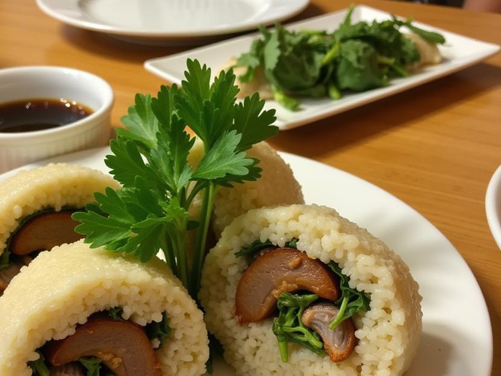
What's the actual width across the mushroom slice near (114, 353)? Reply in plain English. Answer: The estimated width of the mushroom slice near (114, 353) is 0.021 m.
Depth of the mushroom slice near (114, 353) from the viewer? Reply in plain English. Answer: The mushroom slice near (114, 353) has a depth from the camera of 0.410 m.
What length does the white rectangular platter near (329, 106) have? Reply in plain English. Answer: A ruler laid along the white rectangular platter near (329, 106) would read about 0.235 m.
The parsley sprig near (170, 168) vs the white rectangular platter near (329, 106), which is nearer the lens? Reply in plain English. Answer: Of the parsley sprig near (170, 168) and the white rectangular platter near (329, 106), nearest the camera position is the parsley sprig.
